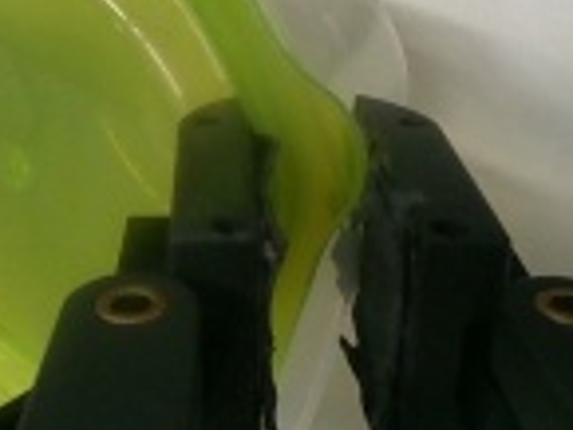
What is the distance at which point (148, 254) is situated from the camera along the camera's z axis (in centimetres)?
8.6

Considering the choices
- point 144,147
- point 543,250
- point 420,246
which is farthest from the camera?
point 543,250

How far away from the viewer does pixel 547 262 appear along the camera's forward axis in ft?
0.534

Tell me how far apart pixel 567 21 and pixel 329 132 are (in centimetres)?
10.3

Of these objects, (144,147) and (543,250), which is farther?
(543,250)

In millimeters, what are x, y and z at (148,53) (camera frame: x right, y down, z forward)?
(-19, -22, 113)

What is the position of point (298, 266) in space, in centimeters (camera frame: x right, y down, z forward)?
(0.1, 0.6, 9.8)

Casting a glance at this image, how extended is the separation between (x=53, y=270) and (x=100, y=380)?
84 millimetres

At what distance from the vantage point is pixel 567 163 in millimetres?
169

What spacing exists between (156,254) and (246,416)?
0.060 feet

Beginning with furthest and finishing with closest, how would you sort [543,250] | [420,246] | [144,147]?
[543,250], [144,147], [420,246]

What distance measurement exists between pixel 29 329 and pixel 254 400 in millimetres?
88

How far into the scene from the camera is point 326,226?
0.098 m

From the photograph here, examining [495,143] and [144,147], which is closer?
[144,147]

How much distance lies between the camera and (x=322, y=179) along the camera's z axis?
3.89 inches

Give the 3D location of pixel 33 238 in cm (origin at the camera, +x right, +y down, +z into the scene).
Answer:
(-4.3, 0.4, 14.2)

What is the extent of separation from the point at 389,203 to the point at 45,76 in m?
0.065

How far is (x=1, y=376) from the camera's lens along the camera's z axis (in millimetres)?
163

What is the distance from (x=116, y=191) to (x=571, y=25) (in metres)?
0.108

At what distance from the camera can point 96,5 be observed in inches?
4.53

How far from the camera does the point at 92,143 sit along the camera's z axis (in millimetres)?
124

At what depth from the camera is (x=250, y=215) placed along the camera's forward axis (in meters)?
0.079

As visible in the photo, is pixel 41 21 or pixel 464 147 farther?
pixel 464 147
